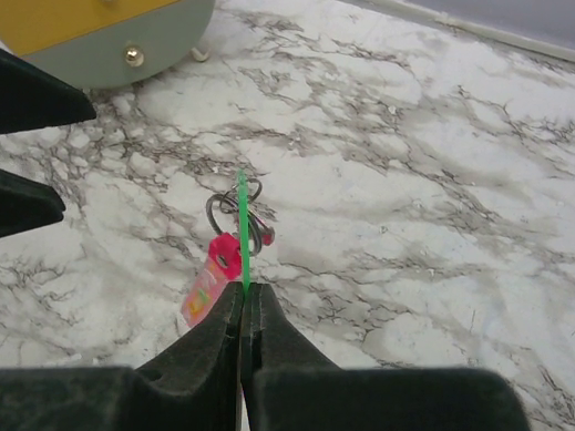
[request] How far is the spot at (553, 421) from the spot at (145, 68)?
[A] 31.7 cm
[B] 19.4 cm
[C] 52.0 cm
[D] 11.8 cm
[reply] C
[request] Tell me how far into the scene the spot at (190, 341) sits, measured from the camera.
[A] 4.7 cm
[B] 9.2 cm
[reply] B
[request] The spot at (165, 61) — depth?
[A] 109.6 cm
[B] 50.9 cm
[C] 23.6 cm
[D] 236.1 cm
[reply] B
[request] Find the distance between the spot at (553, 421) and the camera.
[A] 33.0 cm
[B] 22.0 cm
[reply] A
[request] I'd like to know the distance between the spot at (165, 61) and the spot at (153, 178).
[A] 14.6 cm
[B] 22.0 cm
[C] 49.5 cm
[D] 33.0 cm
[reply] A
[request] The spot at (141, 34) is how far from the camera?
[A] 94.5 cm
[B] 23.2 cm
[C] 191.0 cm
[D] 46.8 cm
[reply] D
